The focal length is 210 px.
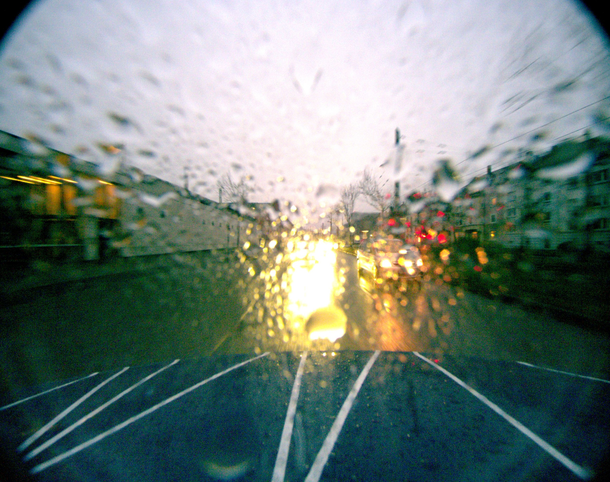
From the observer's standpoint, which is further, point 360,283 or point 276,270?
point 276,270

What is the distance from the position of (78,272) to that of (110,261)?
450 centimetres

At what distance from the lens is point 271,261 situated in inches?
661

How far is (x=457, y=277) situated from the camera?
8.11 meters

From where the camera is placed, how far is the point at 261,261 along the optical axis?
16.9 m

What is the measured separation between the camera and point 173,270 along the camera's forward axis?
11.0m

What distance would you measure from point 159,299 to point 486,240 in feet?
191

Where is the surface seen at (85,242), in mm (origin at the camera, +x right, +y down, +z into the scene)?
(-12102, -33, 11765)

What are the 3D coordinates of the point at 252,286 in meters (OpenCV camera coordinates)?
(-1.95, 1.56, 7.72)

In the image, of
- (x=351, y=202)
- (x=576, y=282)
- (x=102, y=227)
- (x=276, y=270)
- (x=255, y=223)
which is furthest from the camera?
(x=255, y=223)

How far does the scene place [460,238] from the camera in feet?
168

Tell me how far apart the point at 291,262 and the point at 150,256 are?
1086cm

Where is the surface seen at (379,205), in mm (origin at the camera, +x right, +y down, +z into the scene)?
(6228, -3174, 18156)

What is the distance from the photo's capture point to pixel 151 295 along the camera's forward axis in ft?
20.4

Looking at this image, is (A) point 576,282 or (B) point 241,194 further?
(B) point 241,194

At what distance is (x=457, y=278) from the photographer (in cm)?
789

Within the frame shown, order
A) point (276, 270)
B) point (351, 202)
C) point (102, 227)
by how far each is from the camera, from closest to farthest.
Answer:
point (276, 270) → point (102, 227) → point (351, 202)

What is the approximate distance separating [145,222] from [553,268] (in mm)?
25467

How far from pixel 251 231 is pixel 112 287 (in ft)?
128

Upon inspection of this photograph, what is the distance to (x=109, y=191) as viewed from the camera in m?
14.1

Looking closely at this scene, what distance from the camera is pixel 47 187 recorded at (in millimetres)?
11948

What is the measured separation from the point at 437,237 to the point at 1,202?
2860 inches
